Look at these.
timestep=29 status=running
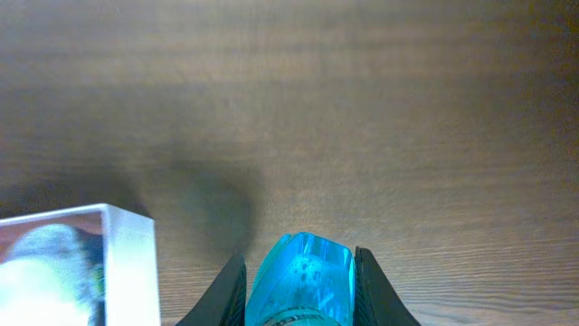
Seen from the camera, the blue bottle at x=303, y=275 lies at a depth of 0.08 m.
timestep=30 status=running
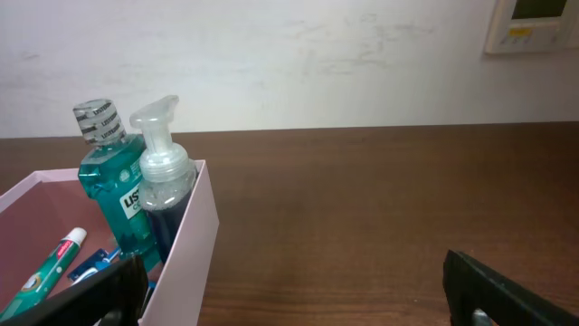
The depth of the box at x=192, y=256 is 0.26 m.
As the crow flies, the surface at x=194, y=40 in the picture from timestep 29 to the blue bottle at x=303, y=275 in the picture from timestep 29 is 0.34 m.
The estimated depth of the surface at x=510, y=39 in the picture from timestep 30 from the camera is 0.51 m.
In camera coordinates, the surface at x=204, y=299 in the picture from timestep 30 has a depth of 0.28 m.
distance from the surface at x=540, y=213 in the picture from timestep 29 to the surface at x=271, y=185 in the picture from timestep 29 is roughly 0.30 m
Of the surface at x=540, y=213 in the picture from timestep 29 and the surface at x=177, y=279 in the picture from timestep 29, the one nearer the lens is the surface at x=177, y=279 in the picture from timestep 29.
